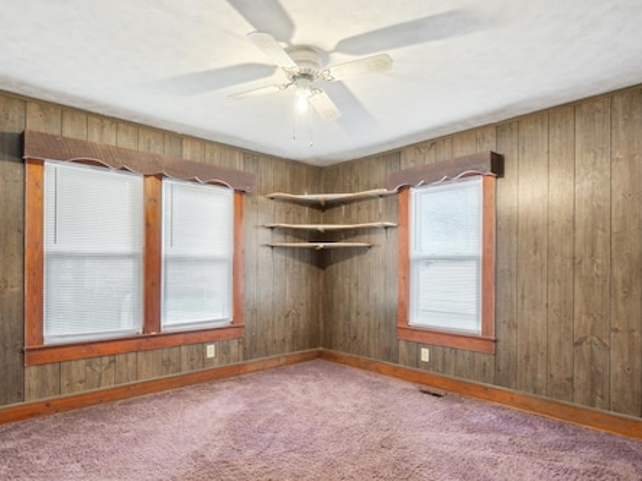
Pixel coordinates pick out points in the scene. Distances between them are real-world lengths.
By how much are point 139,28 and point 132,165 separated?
1585 mm

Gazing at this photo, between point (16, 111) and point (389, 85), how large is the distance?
2763mm

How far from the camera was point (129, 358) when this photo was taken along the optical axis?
12.0 ft

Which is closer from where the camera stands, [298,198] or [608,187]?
[608,187]

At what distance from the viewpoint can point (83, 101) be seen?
3.38m

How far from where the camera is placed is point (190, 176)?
4104 millimetres

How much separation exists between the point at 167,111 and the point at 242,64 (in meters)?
1.15

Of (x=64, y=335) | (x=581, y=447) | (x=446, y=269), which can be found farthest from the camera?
(x=446, y=269)

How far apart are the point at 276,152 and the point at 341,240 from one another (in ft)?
4.14

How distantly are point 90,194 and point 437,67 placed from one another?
285 cm

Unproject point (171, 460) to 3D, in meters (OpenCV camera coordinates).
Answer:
(-0.90, 1.32, 2.48)

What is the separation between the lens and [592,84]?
3055mm

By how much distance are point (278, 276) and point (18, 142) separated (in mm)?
2689

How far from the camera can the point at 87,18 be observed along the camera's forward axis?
2.26 meters

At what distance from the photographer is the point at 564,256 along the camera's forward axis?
333 cm

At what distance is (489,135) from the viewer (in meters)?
3.88

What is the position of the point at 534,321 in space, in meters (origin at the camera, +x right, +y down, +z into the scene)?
(1.72, 0.66, 3.47)

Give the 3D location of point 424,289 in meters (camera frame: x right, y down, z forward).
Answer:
(1.03, 0.50, 4.29)

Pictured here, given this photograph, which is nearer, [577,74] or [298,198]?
[577,74]

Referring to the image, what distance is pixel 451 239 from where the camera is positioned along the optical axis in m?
4.09

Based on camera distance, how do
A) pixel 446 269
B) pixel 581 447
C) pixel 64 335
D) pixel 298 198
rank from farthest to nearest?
pixel 298 198 > pixel 446 269 > pixel 64 335 > pixel 581 447

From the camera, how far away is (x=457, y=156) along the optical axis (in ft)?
13.2

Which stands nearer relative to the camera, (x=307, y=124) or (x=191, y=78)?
(x=191, y=78)
